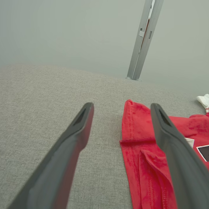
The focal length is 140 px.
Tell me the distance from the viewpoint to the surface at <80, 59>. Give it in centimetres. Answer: 77.0 cm
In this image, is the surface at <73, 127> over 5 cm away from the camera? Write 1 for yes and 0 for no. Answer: 1
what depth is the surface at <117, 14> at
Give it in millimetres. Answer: 633 mm
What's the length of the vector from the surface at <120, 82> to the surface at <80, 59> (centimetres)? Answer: 42.6 cm
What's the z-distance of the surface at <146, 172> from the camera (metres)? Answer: 0.193 m
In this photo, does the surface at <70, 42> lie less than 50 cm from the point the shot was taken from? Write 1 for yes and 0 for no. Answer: 0
